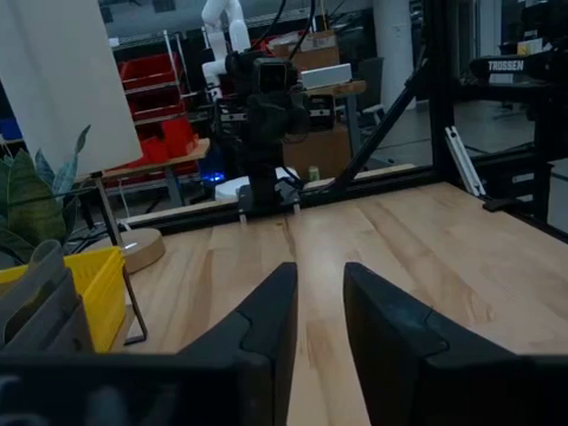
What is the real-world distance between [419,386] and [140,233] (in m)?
0.731

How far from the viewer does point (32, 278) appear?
0.219m

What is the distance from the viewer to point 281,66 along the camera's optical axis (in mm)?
591

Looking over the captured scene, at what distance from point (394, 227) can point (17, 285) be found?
52.0cm

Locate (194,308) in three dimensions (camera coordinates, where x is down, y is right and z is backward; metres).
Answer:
(0.123, -0.115, -0.494)

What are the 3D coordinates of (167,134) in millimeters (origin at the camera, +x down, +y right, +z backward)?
(-512, -757, -2513)

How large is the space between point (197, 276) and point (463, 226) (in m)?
0.411

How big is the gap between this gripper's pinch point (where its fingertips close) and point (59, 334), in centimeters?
20.8

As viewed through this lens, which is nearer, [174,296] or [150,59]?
[174,296]

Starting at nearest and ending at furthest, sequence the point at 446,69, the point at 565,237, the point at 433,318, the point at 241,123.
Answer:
the point at 433,318 < the point at 565,237 < the point at 241,123 < the point at 446,69

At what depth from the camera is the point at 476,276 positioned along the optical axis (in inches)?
17.18

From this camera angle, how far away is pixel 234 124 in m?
0.602

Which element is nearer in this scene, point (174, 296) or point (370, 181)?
point (174, 296)

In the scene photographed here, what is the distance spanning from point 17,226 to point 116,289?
16.4 cm

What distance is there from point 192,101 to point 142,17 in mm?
1248

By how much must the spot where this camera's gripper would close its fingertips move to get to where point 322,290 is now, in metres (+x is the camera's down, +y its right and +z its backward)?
(0.075, 0.035, -0.363)

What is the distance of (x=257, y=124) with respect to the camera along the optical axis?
578mm

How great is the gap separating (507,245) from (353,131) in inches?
94.91

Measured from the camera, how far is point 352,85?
2.356 metres

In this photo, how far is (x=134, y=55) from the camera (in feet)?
15.741

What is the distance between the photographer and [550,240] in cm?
48.1

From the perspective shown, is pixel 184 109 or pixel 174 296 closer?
pixel 174 296

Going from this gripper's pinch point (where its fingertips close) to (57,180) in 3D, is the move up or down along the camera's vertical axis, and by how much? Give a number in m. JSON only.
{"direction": "up", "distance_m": 0.060}

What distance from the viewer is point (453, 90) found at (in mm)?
743

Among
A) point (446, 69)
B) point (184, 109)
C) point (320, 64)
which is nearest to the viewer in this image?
point (446, 69)

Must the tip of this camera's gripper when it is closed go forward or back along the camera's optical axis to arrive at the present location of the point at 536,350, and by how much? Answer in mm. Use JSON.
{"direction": "forward", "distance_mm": 205}

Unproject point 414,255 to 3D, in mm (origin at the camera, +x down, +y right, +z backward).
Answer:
(57, 178, -515)
